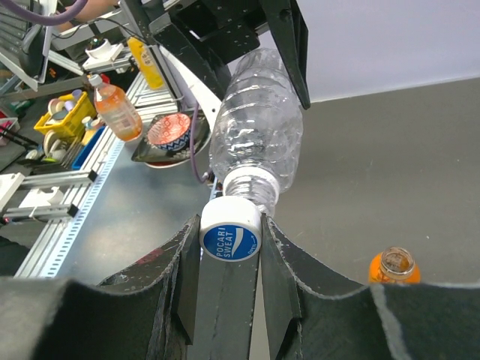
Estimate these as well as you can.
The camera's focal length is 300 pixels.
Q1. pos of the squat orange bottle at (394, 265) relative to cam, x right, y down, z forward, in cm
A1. [19.7, 10.7, 37.3]

